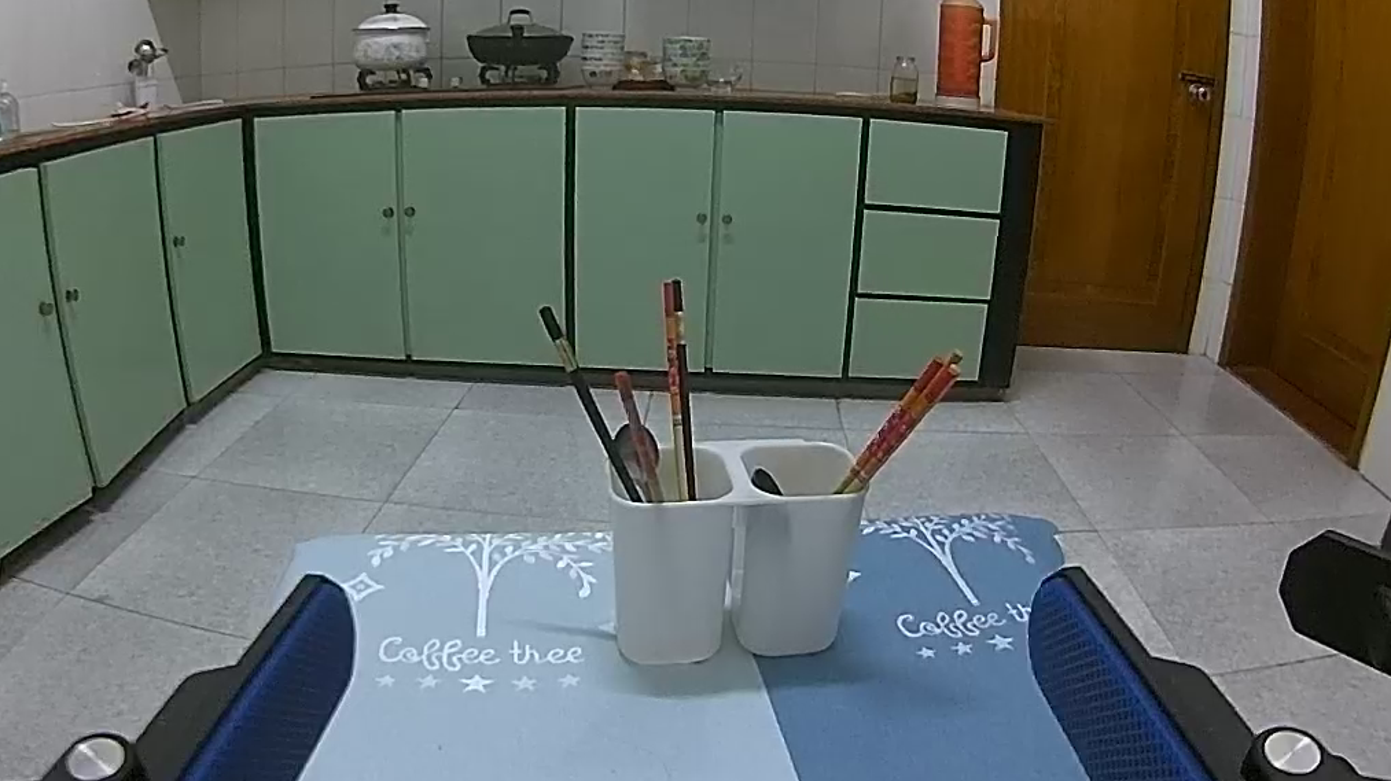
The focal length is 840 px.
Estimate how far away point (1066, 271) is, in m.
2.643
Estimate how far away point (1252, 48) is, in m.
2.257
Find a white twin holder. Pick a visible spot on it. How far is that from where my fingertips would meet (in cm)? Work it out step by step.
Where the fingertips would meet: pixel (687, 553), depth ≈ 13.1 cm
White twin holder: pixel (679, 551), depth ≈ 46.3 cm
Ahead = object depth - fingertip depth = 46.3 - 13.1 = 33.2 cm
Right of the fingertips ≈ -0.5 cm
Down from the fingertips ≈ 8.7 cm
Total distance = √(ahead² + right² + down²) = √(33.2² + (-0.5)² + 8.7²) = 34.3 cm
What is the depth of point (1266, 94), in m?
2.248
